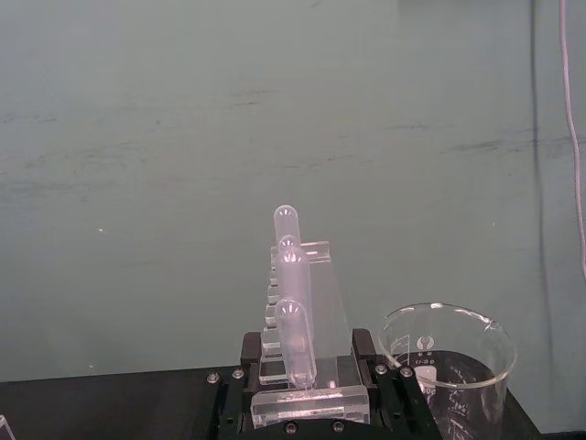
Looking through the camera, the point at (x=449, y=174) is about 69.3 cm away.
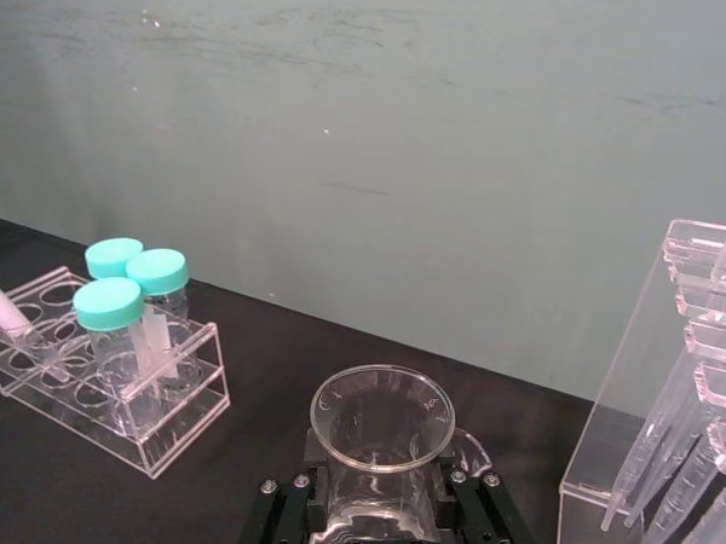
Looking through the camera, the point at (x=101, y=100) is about 91.7 cm away.
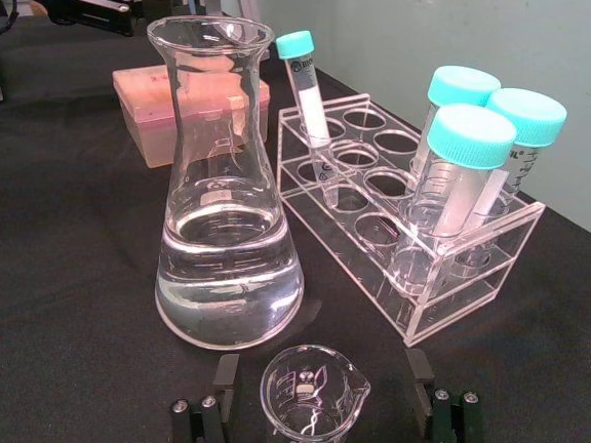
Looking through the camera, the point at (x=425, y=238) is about 19.3 cm away.
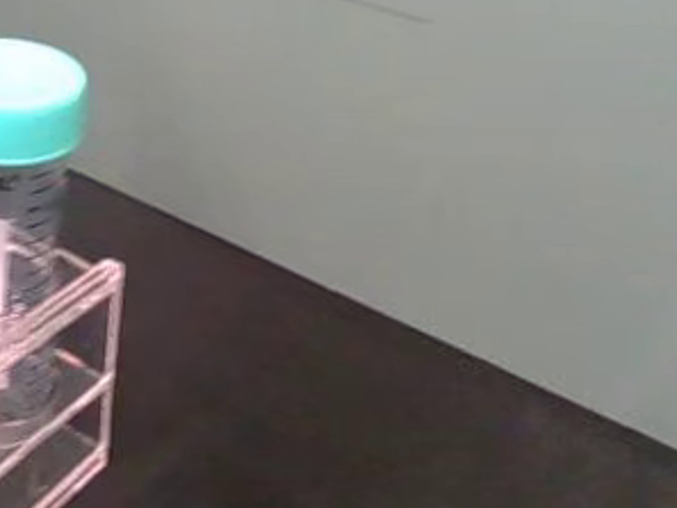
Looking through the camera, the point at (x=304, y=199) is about 79.2 cm away.
